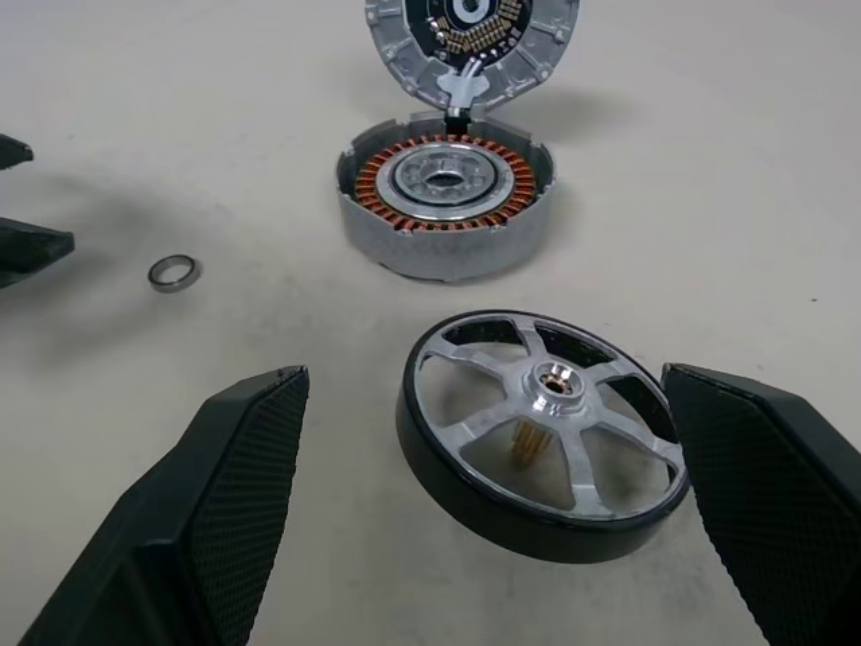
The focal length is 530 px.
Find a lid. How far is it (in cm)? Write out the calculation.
Position in the image: (464, 54)
Opposite edges: (381, 55), (561, 55)
Apparent size = 561 - 381 = 180 px
Real size ≈ 8.2 cm
Depth = focal length * real size / apparent size = 530 * 8.2 / 180 = 24.1 cm
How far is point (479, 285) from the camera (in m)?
0.217
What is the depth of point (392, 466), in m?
0.164
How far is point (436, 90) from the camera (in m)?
0.251
